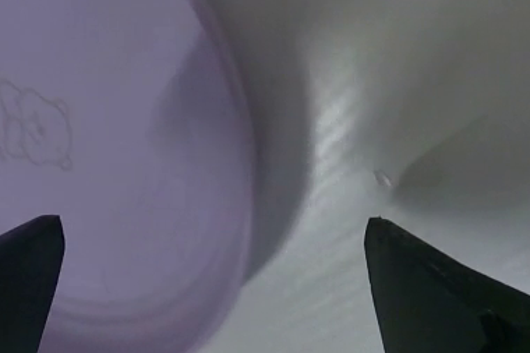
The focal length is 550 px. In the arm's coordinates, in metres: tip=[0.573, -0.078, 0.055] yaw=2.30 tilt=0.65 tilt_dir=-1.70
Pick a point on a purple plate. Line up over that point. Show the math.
Purple plate: pixel (11, 57)
Where the gripper would land: (257, 186)
Gap right in the image ≈ -0.097 m
Gap up in the image ≈ 0.033 m
Image right, in the arm's axes = (cos(yaw), sin(yaw)) = (cos(2.30), sin(2.30)) = (-0.666, 0.746)
Image up, in the arm's axes = (-sin(yaw), cos(yaw)) = (-0.746, -0.666)
Move = gap right × image right + gap up × image up = -0.097 × (-0.666, 0.746) + 0.033 × (-0.746, -0.666) = (0.040, -0.094) m
New position = tip + move = (0.573, -0.078) + (0.040, -0.094) = (0.613, -0.172) m
Distance to move = √(0.040² + (-0.094)²) = 0.102 m
Lined up before moving (within 0.02 m)? 0.102 ≥ 0.02, so no
